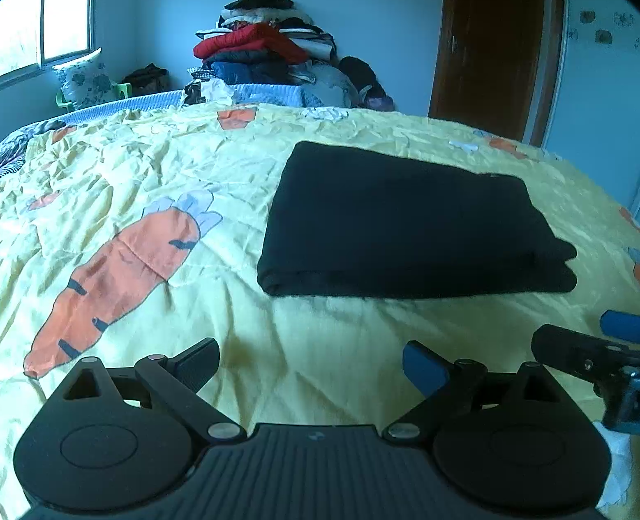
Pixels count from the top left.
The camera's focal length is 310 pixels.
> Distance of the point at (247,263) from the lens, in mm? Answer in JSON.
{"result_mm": 212}
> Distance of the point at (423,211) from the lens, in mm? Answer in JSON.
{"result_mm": 246}
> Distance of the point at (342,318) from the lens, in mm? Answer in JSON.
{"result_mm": 178}
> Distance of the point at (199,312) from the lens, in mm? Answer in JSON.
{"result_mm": 176}
